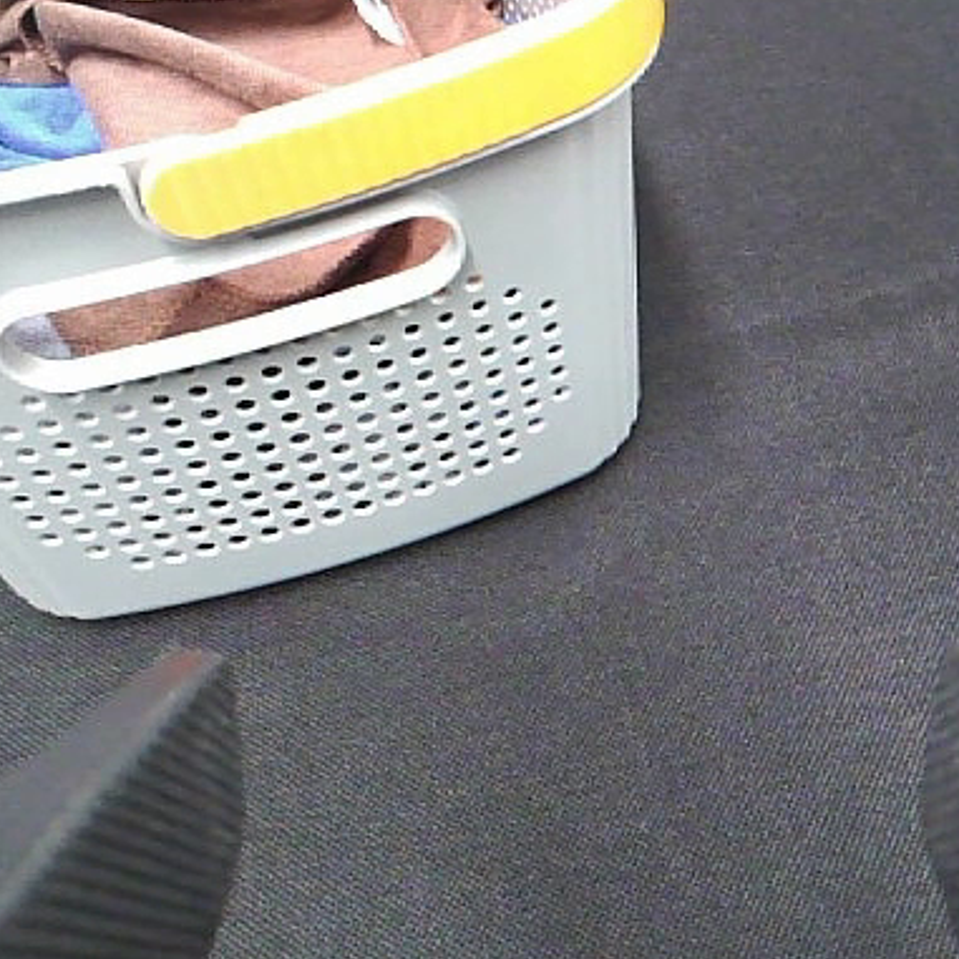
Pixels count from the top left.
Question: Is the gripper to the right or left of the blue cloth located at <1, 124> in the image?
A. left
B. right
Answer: B.

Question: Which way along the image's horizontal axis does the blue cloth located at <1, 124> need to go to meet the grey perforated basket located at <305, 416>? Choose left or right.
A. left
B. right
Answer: B.

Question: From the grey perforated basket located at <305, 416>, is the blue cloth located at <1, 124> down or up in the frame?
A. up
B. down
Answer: A.

